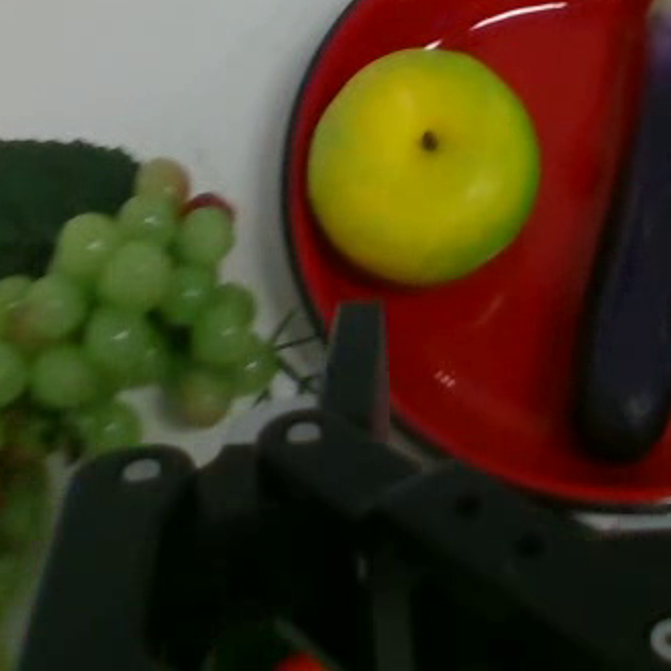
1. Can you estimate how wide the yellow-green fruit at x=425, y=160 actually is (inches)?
Just about 3 in.
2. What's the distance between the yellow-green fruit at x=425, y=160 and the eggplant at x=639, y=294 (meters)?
Straight line: 0.09 m.
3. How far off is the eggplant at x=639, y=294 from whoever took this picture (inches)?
The depth is 17 in.
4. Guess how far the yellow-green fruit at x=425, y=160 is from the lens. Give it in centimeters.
41 cm or so.
